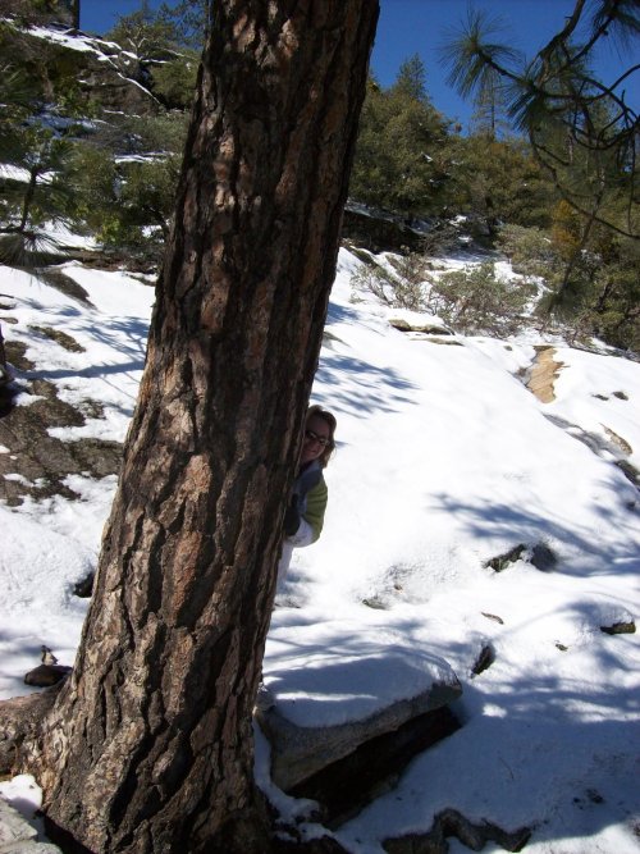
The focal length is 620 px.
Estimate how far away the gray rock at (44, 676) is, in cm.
213.9
